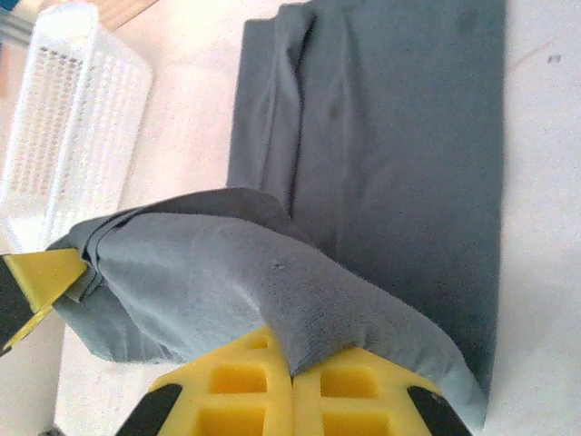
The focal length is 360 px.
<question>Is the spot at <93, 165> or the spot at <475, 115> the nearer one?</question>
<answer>the spot at <475, 115></answer>
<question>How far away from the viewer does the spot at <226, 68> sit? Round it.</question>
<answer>41 centimeters</answer>
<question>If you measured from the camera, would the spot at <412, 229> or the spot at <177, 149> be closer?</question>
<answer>the spot at <412, 229></answer>
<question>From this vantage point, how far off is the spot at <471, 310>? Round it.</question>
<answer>22 centimeters</answer>
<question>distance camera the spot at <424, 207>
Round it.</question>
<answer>25 centimeters</answer>
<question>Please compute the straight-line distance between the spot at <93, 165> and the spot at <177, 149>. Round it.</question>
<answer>12 centimeters</answer>
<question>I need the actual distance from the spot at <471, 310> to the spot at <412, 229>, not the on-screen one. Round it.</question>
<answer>7 centimeters</answer>
